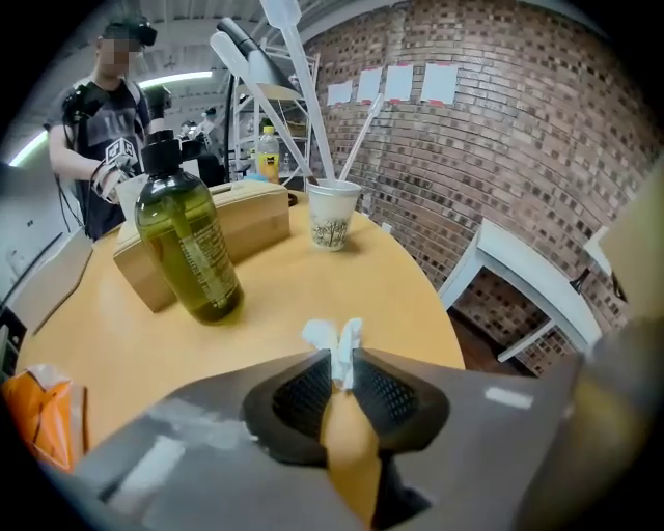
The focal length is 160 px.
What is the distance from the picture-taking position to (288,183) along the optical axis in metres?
2.010

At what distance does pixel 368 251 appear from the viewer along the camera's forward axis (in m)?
0.262

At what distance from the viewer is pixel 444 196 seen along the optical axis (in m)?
0.844

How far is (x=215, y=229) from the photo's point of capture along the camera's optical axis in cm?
10.6

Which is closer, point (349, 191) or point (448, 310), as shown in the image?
point (349, 191)

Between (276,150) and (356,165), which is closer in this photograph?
(276,150)

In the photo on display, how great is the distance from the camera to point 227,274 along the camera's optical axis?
130 mm

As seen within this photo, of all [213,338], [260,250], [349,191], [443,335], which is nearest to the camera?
[213,338]

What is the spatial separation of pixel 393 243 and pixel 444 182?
92.5 cm

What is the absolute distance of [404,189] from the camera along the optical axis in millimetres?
1027

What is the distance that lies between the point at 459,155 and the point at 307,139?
1507 mm

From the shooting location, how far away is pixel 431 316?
0.551 feet

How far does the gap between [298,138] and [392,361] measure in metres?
2.034

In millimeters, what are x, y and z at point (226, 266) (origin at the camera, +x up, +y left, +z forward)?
(5, 102, 128)

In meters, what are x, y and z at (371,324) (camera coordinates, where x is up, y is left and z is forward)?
(-0.054, -0.036, 0.155)

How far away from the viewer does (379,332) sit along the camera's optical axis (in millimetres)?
148

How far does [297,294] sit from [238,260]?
0.110 m

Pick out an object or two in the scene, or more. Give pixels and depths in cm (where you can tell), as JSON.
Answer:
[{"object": "wooden box", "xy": [233, 224], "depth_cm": 17.6}, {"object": "green soap bottle", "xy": [189, 250]}, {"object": "paper cup", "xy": [334, 216], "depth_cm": 20.6}, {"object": "small crumpled white tissue", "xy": [340, 341]}]
